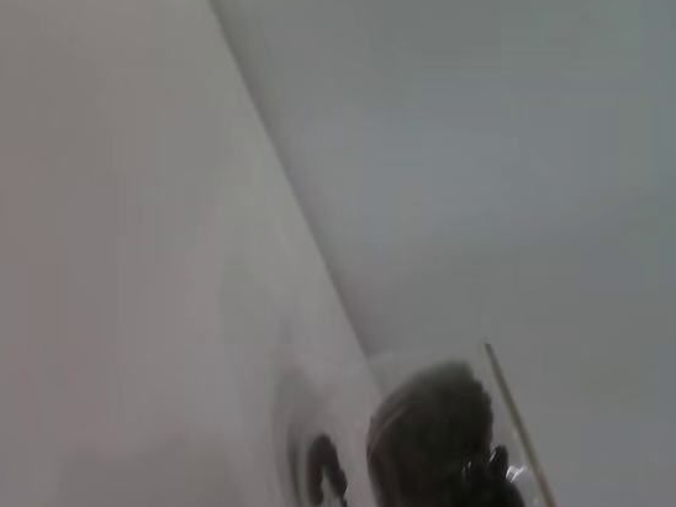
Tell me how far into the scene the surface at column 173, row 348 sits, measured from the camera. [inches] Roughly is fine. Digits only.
8
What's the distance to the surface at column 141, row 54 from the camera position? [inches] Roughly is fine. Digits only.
11
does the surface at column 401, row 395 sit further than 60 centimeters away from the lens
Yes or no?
no
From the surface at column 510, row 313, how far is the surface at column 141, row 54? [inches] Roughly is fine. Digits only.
13
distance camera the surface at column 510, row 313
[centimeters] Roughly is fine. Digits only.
51
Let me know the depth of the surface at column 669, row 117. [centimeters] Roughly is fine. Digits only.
46
